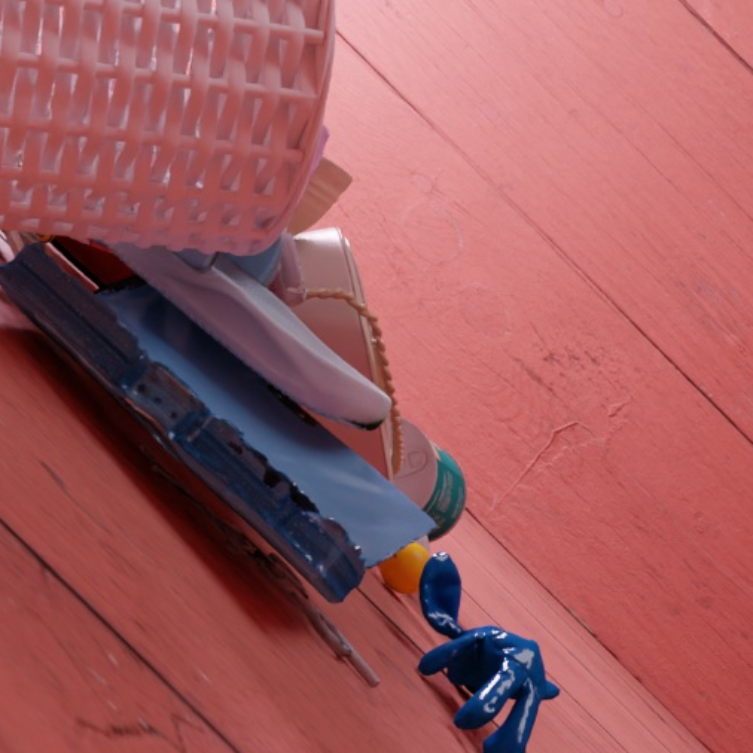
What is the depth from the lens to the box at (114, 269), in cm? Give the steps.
Edge pixels: (83, 280), (351, 178)
Actual size across the view ≈ 19.3 cm
Size in the image = √((351 - 83)² + (280 - 178)²) = 287 px
Focal length ≈ 1370 px
Distance = focal length · actual size / size in the image = 1370 · 19.3 / 287 = 92.1 cm
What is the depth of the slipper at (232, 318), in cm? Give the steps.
Edge pixels: (162, 247), (379, 426)
Actual size across the view ≈ 16.7 cm
Size in the image = √((379 - 162)² + (426 - 247)²) = 281 px
Distance = focal length · actual size / size in the image = 1370 · 16.7 / 281 = 81.4 cm
